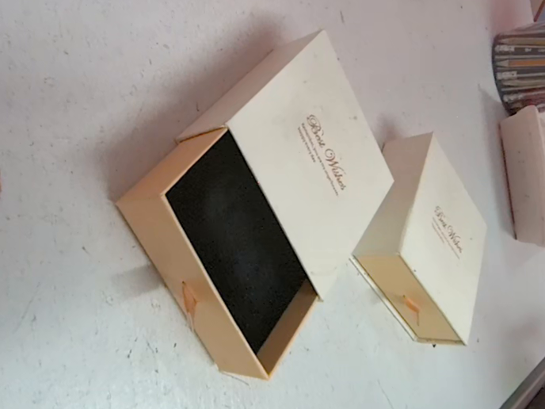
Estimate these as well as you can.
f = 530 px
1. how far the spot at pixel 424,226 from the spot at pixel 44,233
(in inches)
~8.6in
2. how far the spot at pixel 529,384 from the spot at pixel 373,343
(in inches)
~10.2in
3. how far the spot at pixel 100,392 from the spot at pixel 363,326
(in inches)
~6.9in
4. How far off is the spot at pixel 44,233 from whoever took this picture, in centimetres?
~19.0cm
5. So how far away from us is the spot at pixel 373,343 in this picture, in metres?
~0.336m
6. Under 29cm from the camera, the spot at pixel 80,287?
Yes
